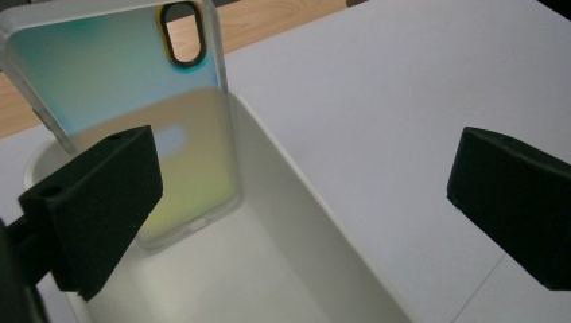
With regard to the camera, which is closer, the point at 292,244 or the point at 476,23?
the point at 292,244

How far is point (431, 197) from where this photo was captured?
248mm

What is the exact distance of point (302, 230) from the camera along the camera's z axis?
6.19 inches

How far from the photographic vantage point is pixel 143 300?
179mm

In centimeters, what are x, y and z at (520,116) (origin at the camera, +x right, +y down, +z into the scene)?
(25.6, -4.9, 31.5)

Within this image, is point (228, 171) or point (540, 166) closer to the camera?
point (540, 166)

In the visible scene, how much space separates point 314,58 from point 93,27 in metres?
0.246

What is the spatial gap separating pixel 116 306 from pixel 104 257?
14.4cm

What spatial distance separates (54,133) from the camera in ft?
0.380

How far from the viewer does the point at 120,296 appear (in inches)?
7.06

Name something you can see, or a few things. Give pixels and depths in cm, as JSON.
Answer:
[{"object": "white bin", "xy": [296, 202], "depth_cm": 14.6}, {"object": "iridescent phone case", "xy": [135, 88], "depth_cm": 12.5}]

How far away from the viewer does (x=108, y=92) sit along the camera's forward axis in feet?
0.390

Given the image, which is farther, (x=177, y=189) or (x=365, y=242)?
(x=365, y=242)

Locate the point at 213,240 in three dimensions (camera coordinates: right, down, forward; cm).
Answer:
(-5.0, 5.4, 20.2)

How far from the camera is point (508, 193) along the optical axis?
0.070 m

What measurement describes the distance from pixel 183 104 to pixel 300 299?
0.141 m

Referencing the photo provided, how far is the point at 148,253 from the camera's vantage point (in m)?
0.192
